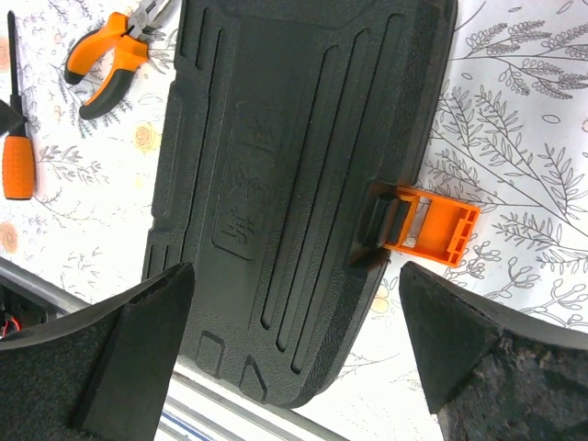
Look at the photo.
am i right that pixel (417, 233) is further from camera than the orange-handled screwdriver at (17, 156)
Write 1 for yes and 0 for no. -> 0
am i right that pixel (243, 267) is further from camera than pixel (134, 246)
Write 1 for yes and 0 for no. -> 0
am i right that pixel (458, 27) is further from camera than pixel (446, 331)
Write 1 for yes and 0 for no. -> 1
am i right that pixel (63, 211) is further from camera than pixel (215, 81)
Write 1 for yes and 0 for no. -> 1
